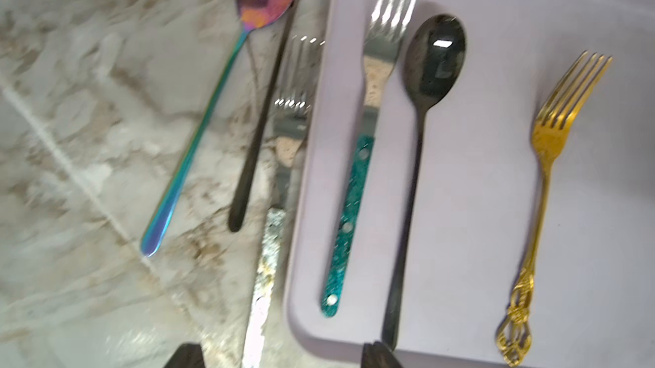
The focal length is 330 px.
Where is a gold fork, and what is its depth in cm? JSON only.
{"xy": [557, 113], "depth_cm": 23.2}
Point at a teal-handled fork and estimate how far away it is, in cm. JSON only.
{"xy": [396, 0], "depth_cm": 23.0}
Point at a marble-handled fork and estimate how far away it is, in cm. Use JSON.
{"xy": [297, 82], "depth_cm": 22.7}
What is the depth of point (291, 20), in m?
0.226
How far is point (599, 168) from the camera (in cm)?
24.5
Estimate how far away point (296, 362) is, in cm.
23.0
